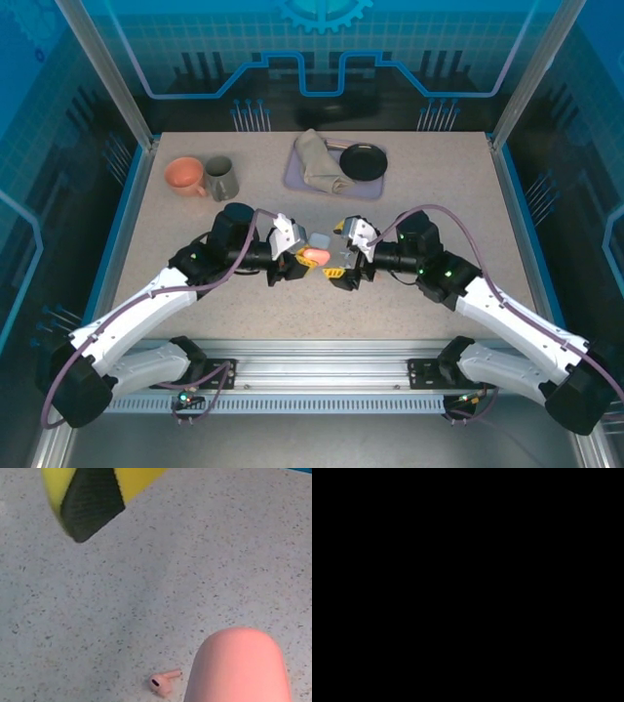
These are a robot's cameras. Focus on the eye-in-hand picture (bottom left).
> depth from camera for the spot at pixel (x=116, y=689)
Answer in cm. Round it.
37 centimeters
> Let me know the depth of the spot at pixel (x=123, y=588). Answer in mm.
453 millimeters
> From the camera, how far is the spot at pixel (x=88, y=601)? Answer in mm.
440 millimeters
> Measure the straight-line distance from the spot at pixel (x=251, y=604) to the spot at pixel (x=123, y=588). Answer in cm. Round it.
13 centimeters
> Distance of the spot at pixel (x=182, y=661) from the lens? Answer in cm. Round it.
38 centimeters
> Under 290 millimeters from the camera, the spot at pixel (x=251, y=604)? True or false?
false
